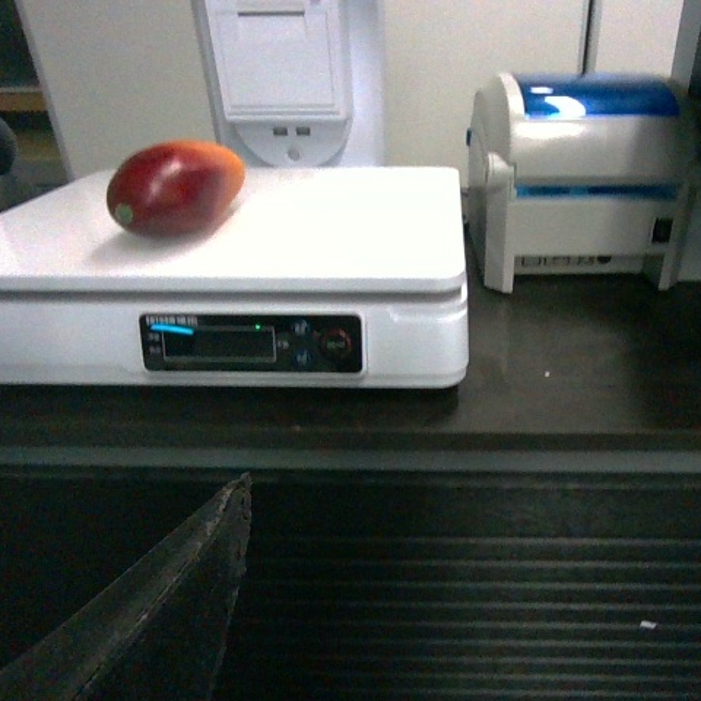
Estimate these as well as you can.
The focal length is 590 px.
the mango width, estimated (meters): 0.09
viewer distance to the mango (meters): 0.36
